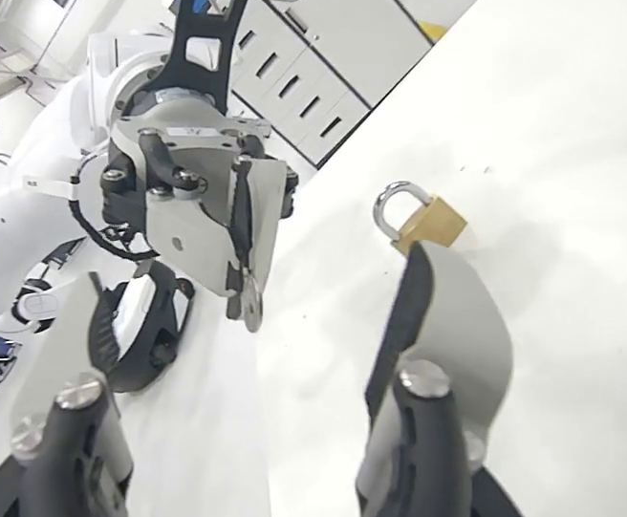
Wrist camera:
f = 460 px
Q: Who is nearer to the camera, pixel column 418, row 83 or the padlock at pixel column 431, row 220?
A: The padlock at pixel column 431, row 220
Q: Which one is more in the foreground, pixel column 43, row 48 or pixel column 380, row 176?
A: Pixel column 380, row 176
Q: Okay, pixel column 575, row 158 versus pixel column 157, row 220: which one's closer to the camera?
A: Pixel column 157, row 220
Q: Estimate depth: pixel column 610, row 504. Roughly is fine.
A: 19 cm
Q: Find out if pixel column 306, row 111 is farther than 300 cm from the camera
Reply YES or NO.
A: NO
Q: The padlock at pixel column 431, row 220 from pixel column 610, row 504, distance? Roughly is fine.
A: 19 cm
